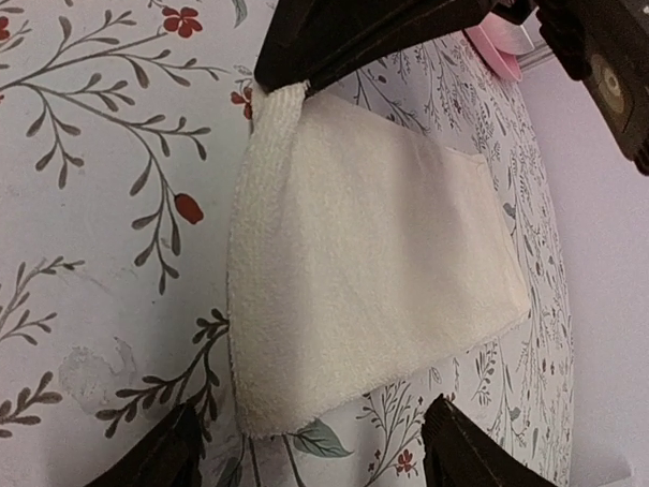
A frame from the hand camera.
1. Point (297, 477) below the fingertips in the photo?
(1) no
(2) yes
(2)
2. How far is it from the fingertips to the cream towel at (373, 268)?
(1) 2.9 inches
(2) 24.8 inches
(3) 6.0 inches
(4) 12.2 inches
(1)
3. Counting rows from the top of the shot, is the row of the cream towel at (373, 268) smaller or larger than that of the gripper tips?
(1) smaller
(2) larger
(1)
